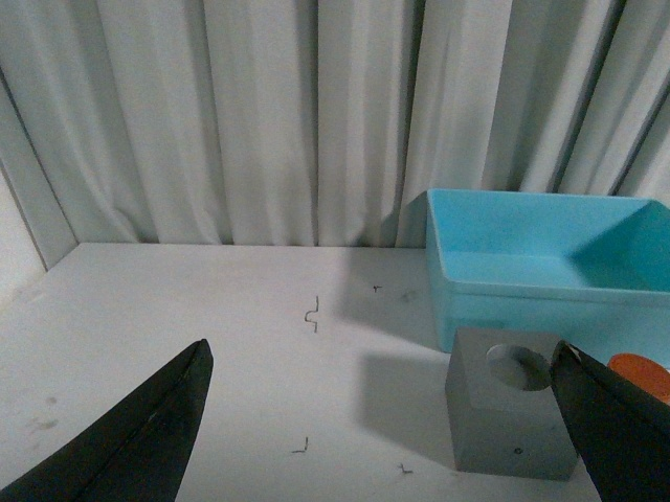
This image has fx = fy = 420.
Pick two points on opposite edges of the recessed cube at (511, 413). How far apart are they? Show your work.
Real span ≈ 11.9 cm
Edges: (508, 475), (516, 331)
Span in pixels = √((516 - 508)² + (475 - 331)²) = 144 px
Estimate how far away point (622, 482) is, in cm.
7.9
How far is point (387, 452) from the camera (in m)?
0.36
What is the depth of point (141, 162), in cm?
58.1
